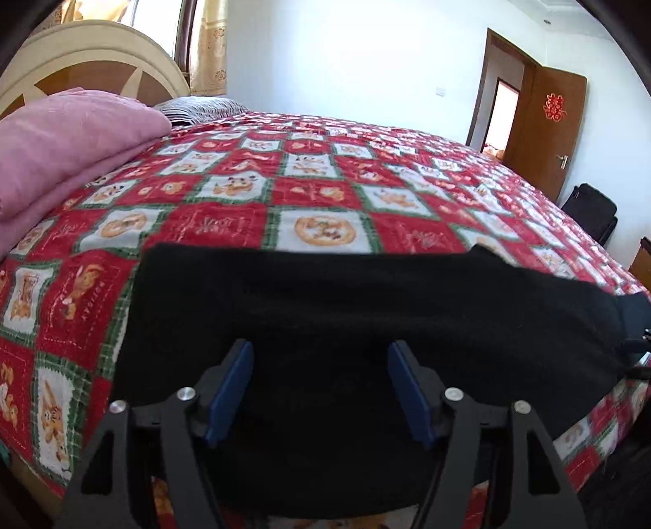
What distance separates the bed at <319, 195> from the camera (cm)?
27.2
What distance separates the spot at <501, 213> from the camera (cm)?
39.4
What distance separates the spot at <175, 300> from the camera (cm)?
10.9
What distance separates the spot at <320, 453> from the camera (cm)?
7.8
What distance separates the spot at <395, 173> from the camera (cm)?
41.0
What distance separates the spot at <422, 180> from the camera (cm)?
42.8
